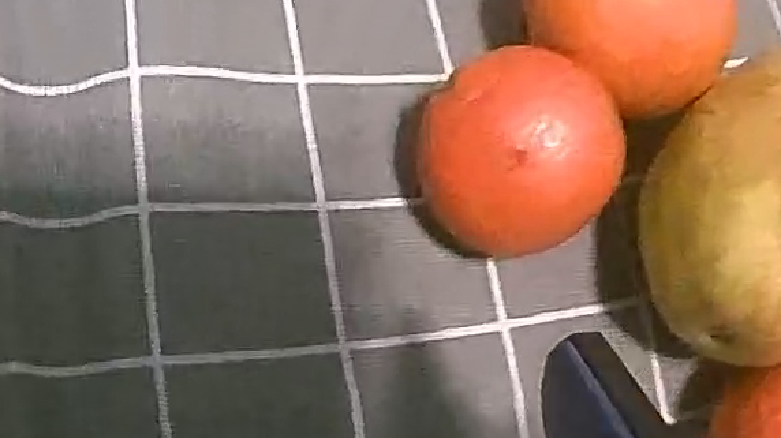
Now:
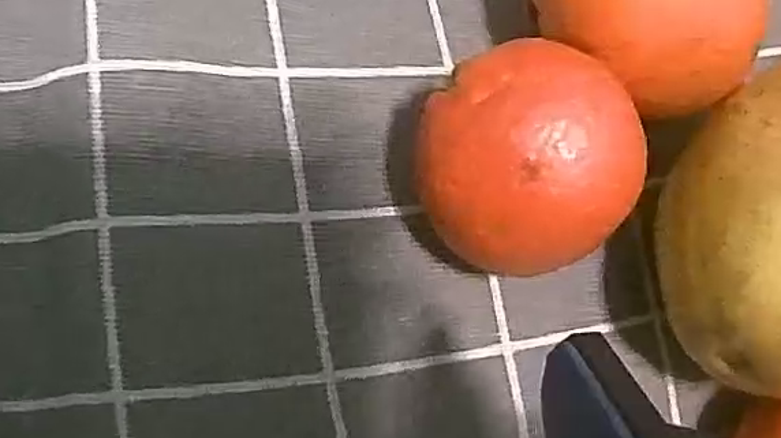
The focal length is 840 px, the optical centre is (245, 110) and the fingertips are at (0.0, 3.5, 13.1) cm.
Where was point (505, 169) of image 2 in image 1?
[496, 159]
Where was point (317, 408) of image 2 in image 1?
[334, 376]
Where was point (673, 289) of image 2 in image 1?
[656, 274]
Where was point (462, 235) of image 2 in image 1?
[459, 219]
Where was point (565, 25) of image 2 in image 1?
[551, 33]
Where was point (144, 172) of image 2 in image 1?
[177, 165]
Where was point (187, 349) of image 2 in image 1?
[215, 322]
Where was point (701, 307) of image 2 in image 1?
[680, 288]
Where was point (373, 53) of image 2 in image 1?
[381, 62]
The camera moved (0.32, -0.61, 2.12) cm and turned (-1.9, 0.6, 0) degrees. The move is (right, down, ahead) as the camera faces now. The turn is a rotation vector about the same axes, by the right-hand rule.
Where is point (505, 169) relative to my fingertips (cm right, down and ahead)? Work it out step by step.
In image 1: (496, 159)
Lens distortion: small
Without the rotation = (496, 159) rotated by (1.9, -0.6, 0) degrees = (486, 131)
Shift in y = 131 - 169 = -38 px
Pixels from centre = 131 - 110 = 21 px
Depth = (focal length * move down - pixels from centre * move ahead) / shift = (840 * (-0.61) - 21 * 2.12) / (-38) = (-512.4 - 44.52) / (-38) = -556.92 / (-38) = 14.7 cm
Right of the camera ≈ 4.7 cm
Down from the camera ≈ 1.1 cm
From the fingertips = (right, down, depth) - fingertips = (4.7, 1.1, 14.7) - (0.0, 3.5, 13.1) = (4.7, -2.4, 1.6) cm
Between the fingers? no
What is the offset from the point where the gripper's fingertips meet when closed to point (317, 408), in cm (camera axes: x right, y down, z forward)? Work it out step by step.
In image 1: (334, 376)
Lens distortion: small
Without the rotation = (334, 376) rotated by (1.9, -0.6, 0) degrees = (324, 345)
Shift in y = 345 - 408 = -63 px
Pixels from centre = 345 - 110 = 235 px
Depth = (focal length * move down - pixels from centre * move ahead) / shift = (840 * (-0.61) - 235 * 2.12) / (-63) = (-512.4 - 498.2) / (-63) = -1010.6 / (-63) = 16.0 cm
Right of the camera ≈ 1.4 cm
Down from the camera ≈ 6.0 cm
From the fingertips = (right, down, depth) - fingertips = (1.4, 6.0, 16.0) - (0.0, 3.5, 13.1) = (1.4, 2.5, 2.9) cm
Between the fingers? no
